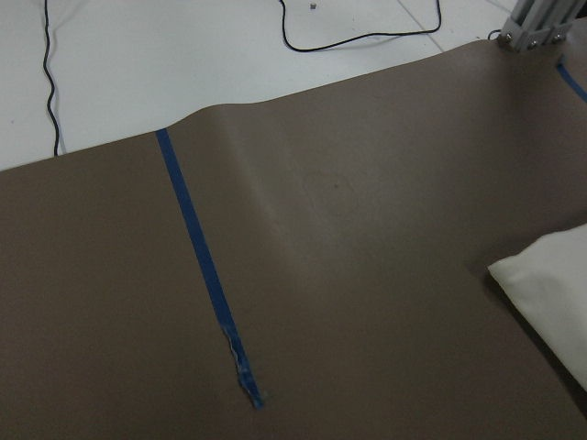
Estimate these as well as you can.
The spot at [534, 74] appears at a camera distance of 43 cm.
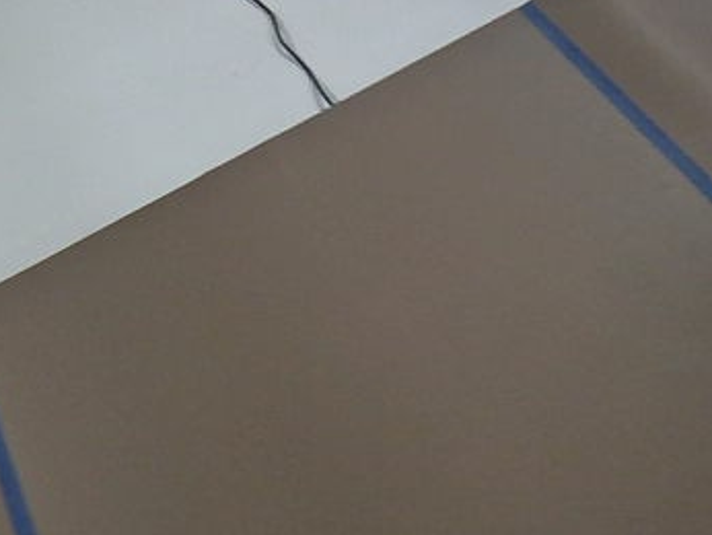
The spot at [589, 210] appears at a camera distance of 53 cm.
